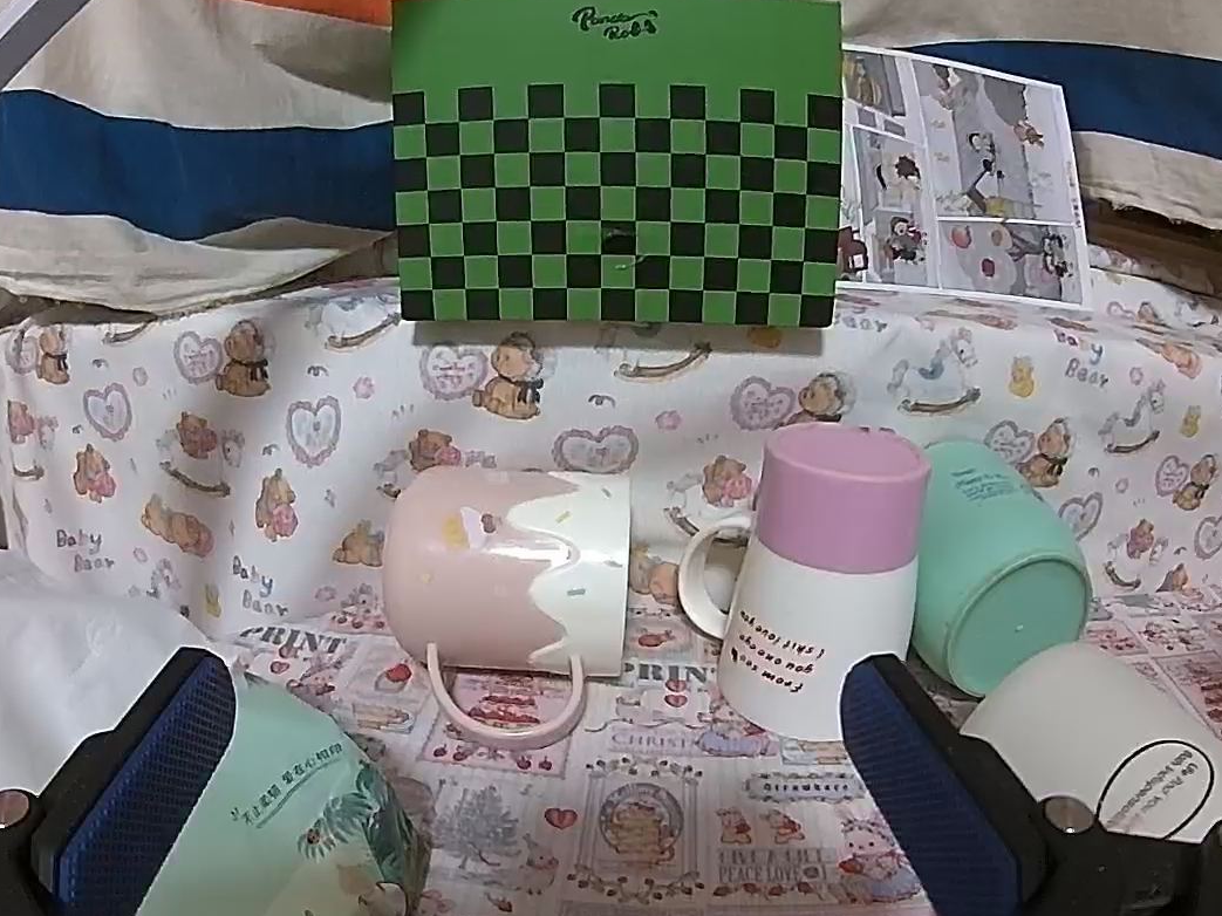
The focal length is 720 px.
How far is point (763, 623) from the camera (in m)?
0.250
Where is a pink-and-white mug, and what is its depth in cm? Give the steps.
Pixel: (506, 566)
Opposite edges: (384, 600), (624, 615)
Size in pixels = √((624 - 384)² + (615 - 600)²) = 240 px
True size ≈ 8.9 cm
Depth = focal length · true size / size in pixels = 720 · 8.9 / 240 = 26.7 cm
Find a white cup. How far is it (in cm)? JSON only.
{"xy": [1072, 719], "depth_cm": 14.4}
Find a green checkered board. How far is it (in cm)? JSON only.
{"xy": [642, 164], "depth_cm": 25.1}
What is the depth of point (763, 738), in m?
0.249
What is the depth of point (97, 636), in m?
0.158
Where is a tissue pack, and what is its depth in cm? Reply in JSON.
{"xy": [291, 877], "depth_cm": 15.1}
